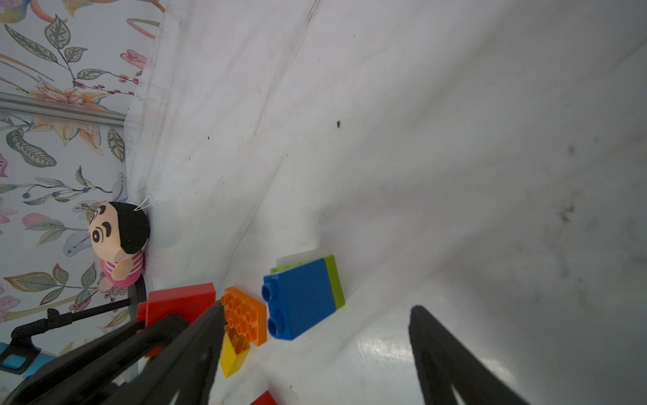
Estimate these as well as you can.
If the gripper pulled the orange brick at [246, 313] sideways toward itself, which way would the orange brick at [246, 313] slide, left or right, from the camera's view? -> right
To touch the orange brick at [246, 313], would the camera have to travel farther than the blue brick at [297, 290] is from it? -> yes
